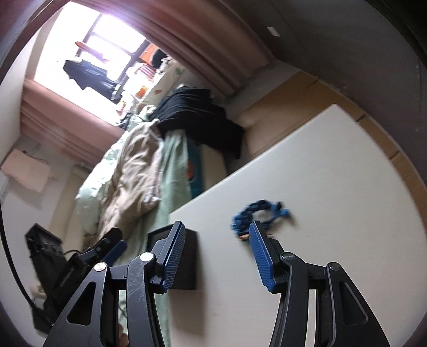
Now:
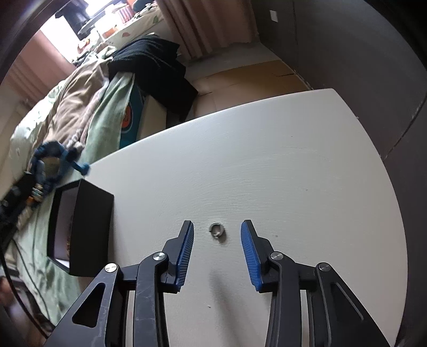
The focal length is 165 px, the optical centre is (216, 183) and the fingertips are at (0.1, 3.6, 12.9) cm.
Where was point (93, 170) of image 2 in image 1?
[175, 218]
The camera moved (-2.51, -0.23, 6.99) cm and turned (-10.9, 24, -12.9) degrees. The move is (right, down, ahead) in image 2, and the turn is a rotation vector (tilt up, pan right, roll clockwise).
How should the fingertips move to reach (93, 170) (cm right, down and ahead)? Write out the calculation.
Match in image 1: (175, 218)
Lens distortion: too large to triangulate
Depth by eye ≈ 24.0 cm
Right of the camera ≈ -22.6 cm
Down from the camera ≈ -2.4 cm
Offset = (right, down, depth) − fingertips = (-22.6, -2.4, 24.0) − (0.1, 3.6, 12.9) = (-22.7, -6.0, 11.1) cm
Is that point where the fingertips would close? no
